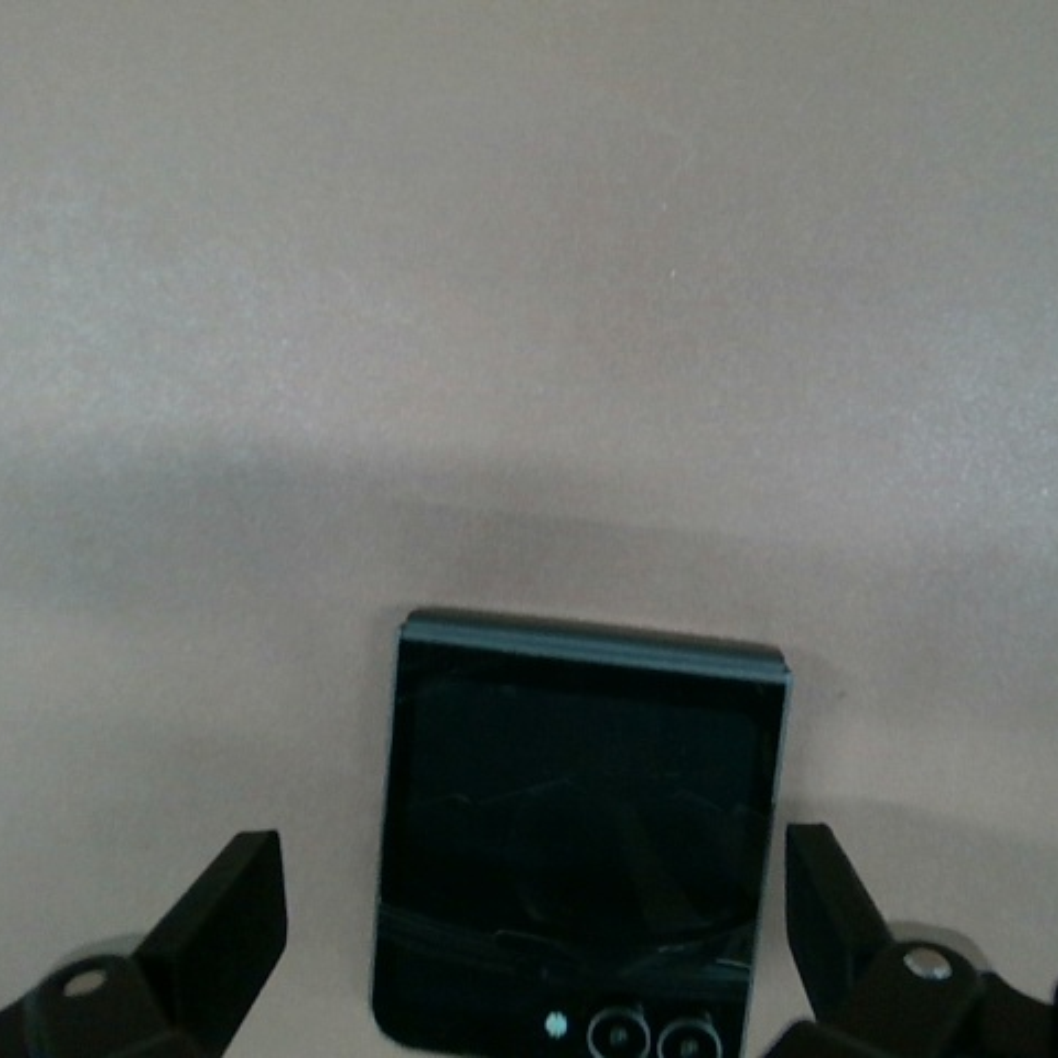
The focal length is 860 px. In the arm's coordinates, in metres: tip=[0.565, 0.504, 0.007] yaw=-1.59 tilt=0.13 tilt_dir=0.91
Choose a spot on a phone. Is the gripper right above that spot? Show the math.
Phone: pixel (583, 849)
Going straight down, the gripper lands at: (535, 842)
Offset right in the picture ≈ 0.010 m
Offset up in the picture ≈ 0.002 m
Picture right, in the arm's axes = (cos(yaw), sin(yaw)) = (cos(-1.59), sin(-1.59)) = (-0.019, -1.000)
Picture up, in the arm's axes = (-sin(yaw), cos(yaw)) = (1.000, -0.019)
Move = offset right × picture right + offset up × picture up = 0.010 × (-0.019, -1.000) + 0.002 × (1.000, -0.019) = (0.002, -0.010) m
Target = tip + move = (0.565, 0.504) + (0.002, -0.010) = (0.567, 0.494) m
Length of the move = √(0.002² + (-0.010)²) = 0.010 m
Lined up (within 0.02 m)? 0.010 < 0.02, so yes
